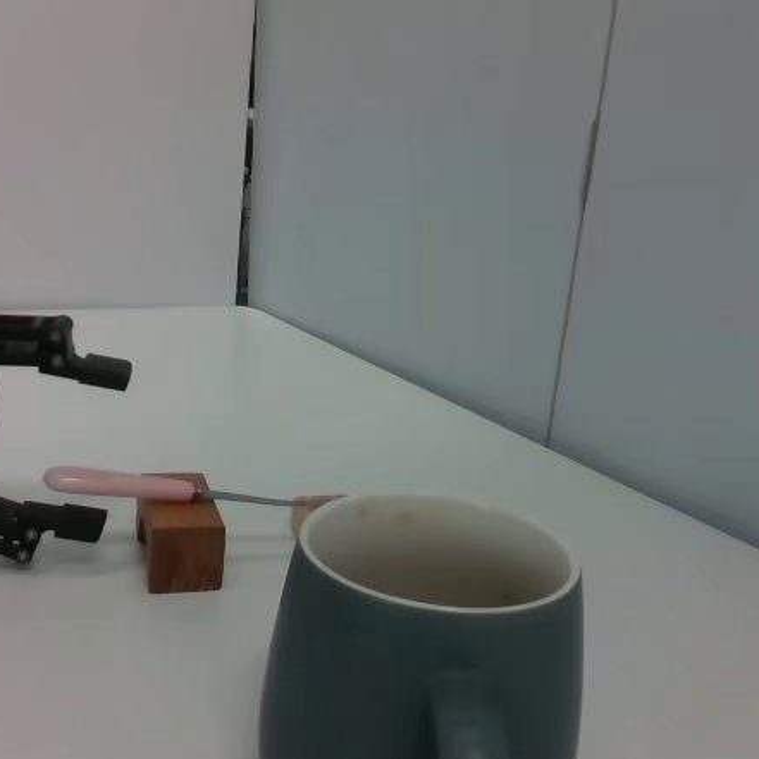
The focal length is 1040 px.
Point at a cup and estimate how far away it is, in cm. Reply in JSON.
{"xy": [420, 689], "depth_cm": 25.1}
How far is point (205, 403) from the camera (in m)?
0.670
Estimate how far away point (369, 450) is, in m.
0.623
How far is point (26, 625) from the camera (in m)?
0.390
